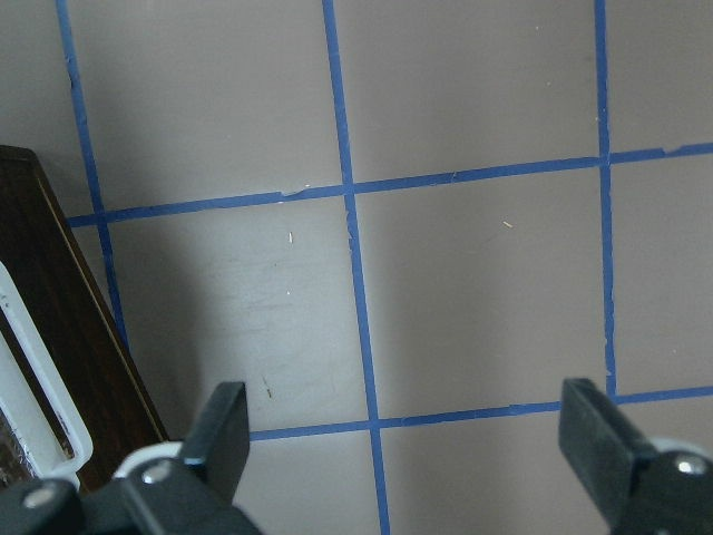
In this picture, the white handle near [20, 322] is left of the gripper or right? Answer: left
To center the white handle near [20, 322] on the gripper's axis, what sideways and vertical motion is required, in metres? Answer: left: 0.243 and down: 0.037
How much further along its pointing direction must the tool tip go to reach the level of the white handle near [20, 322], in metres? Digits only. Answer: 0.175
